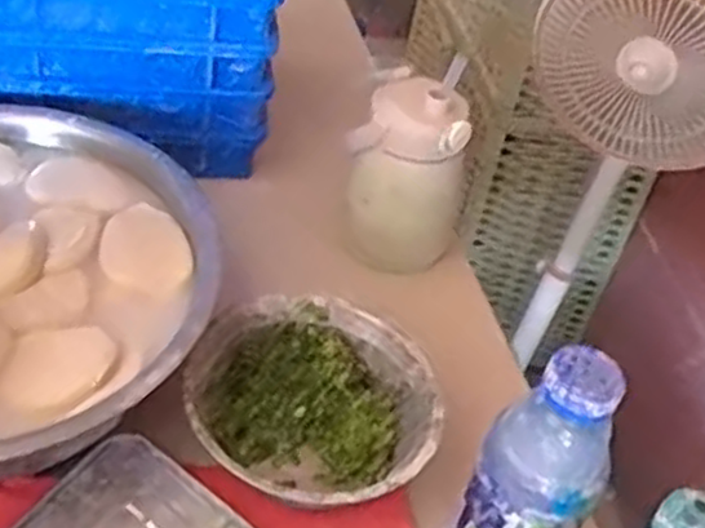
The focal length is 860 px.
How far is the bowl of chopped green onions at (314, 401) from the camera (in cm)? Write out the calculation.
Opposite edges: (183, 404), (443, 405)
Physical size ~ 19.9 cm
Apparent size = sqrt((443 - 183)**2 + (405 - 404)**2) = 260 px
Depth = focal length * physical size / apparent size = 860 * 19.9 / 260 = 65.8 cm
